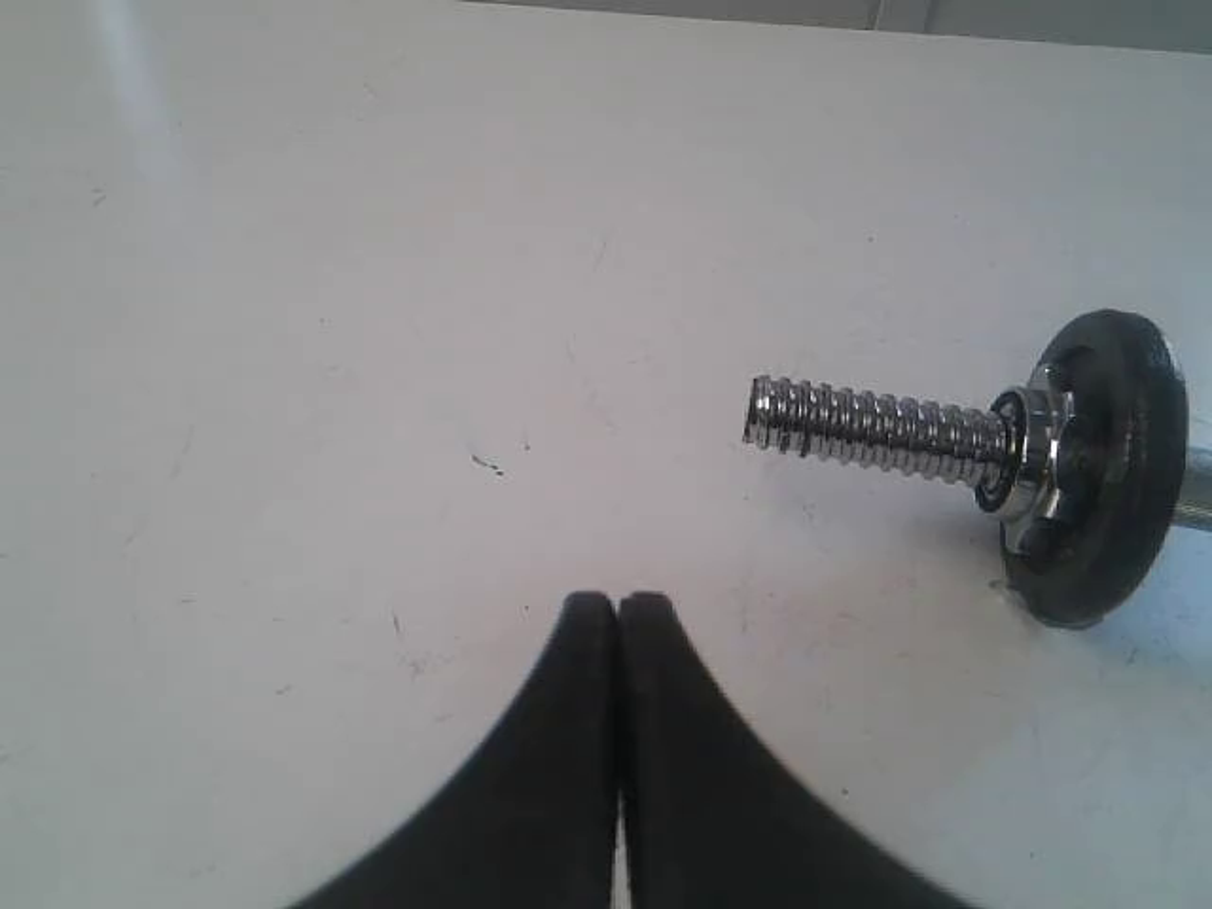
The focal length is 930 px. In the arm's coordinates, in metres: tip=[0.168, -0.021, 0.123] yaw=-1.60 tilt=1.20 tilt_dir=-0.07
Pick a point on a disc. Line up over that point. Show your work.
Disc: at (1108, 464)
Spot straight below the gripper: below the picture
Gap right in the picture ≈ 0.123 m
Gap up in the picture ≈ 0.091 m
Picture right, in the arm's axes = (cos(yaw), sin(yaw)) = (cos(-1.60), sin(-1.60)) = (-0.029, -1.000)
Picture up, in the arm's axes = (-sin(yaw), cos(yaw)) = (1.000, -0.029)
Move = gap right × picture right + gap up × picture up = 0.123 × (-0.029, -1.000) + 0.091 × (1.000, -0.029) = (0.087, -0.126) m
New position = tip + move = (0.168, -0.021) + (0.087, -0.126) = (0.255, -0.147) m
Distance to move = √(0.087² + (-0.126)²) = 0.153 m
Lined up already (within 0.02 m)? 0.153 ≥ 0.02, so no
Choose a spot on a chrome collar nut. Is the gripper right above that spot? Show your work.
Chrome collar nut: at (1033, 470)
Spot straight below the gripper: below the picture
Gap right in the picture ≈ 0.114 m
Gap up in the picture ≈ 0.100 m
Picture right, in the arm's axes = (cos(yaw), sin(yaw)) = (cos(-1.60), sin(-1.60)) = (-0.029, -1.000)
Picture up, in the arm's axes = (-sin(yaw), cos(yaw)) = (1.000, -0.029)
Move = gap right × picture right + gap up × picture up = 0.114 × (-0.029, -1.000) + 0.100 × (1.000, -0.029) = (0.097, -0.117) m
New position = tip + move = (0.168, -0.021) + (0.097, -0.117) = (0.265, -0.138) m
Distance to move = √(0.097² + (-0.117)²) = 0.152 m
Lined up (within 0.02 m)? 0.152 ≥ 0.02, so no
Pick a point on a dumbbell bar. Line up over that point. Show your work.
Dumbbell bar: at (881, 430)
Spot straight below the gripper: below the picture
Gap right in the picture ≈ 0.079 m
Gap up in the picture ≈ 0.114 m
Picture right, in the arm's axes = (cos(yaw), sin(yaw)) = (cos(-1.60), sin(-1.60)) = (-0.029, -1.000)
Picture up, in the arm's axes = (-sin(yaw), cos(yaw)) = (1.000, -0.029)
Move = gap right × picture right + gap up × picture up = 0.079 × (-0.029, -1.000) + 0.114 × (1.000, -0.029) = (0.112, -0.082) m
New position = tip + move = (0.168, -0.021) + (0.112, -0.082) = (0.280, -0.103) m
Distance to move = √(0.112² + (-0.082)²) = 0.139 m
Lined up already (within 0.02 m)? 0.139 ≥ 0.02, so no
